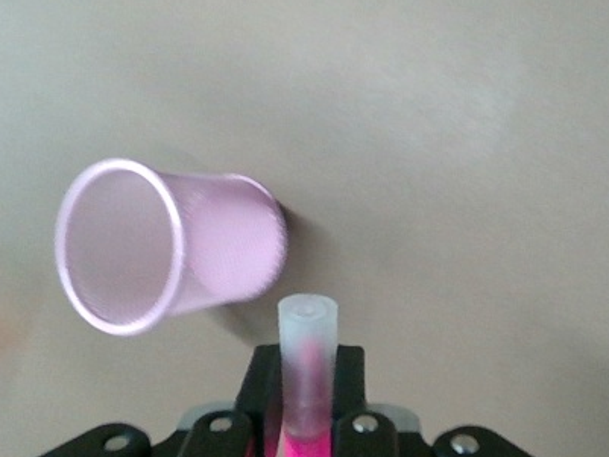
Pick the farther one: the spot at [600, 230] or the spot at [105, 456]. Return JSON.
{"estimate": "spot at [600, 230]"}
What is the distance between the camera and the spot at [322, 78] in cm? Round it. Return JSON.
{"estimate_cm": 36}
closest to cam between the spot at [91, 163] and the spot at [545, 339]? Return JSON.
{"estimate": "spot at [545, 339]"}
